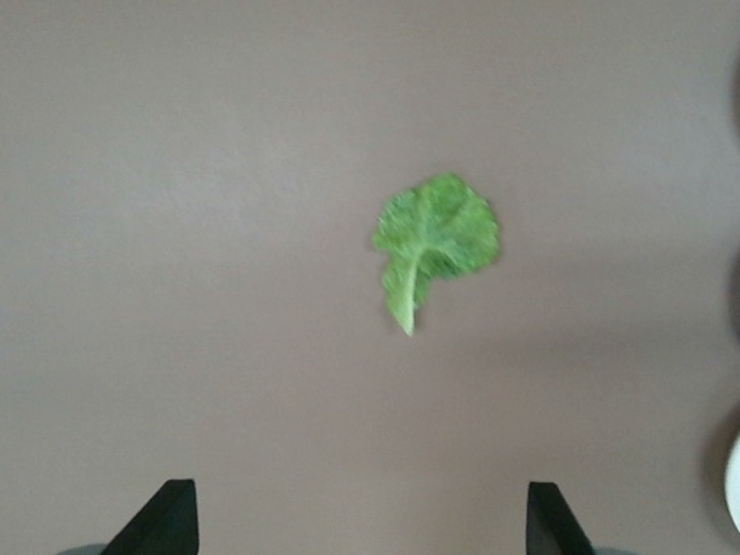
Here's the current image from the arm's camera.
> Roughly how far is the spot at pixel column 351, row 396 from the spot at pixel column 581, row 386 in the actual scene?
About 262 mm apart.
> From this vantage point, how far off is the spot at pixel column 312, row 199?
Around 621 mm.
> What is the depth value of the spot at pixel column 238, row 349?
Looks like 646 mm.
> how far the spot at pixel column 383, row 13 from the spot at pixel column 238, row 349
Roughly 396 mm in a straight line.
